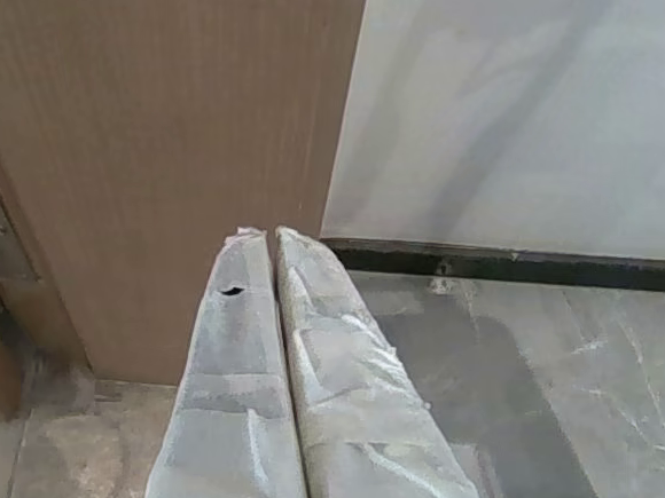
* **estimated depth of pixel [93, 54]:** 33.4 centimetres
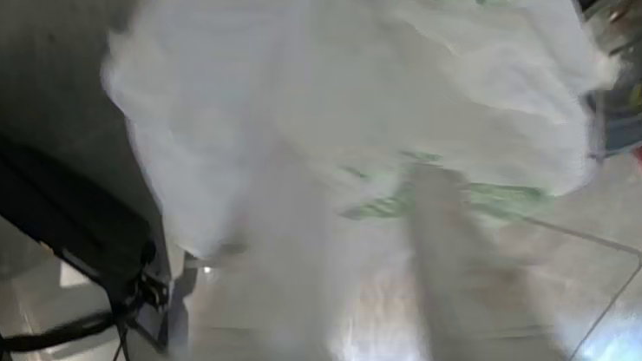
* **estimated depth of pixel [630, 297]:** 86.5 centimetres
